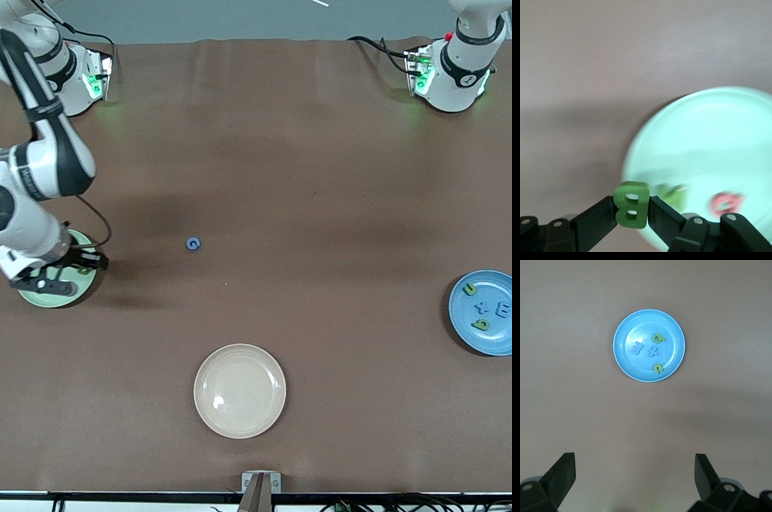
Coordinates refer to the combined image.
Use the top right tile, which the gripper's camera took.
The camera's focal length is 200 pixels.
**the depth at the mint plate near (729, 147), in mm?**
Roughly 225 mm from the viewpoint.

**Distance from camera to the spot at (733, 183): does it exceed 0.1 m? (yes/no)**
yes

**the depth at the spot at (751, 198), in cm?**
I'd say 23.5 cm.

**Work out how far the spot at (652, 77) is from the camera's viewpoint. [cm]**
That's 21.6 cm.

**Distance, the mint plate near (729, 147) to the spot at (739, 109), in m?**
roughly 0.043 m

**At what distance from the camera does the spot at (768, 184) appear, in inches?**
Approximately 9.1 in.

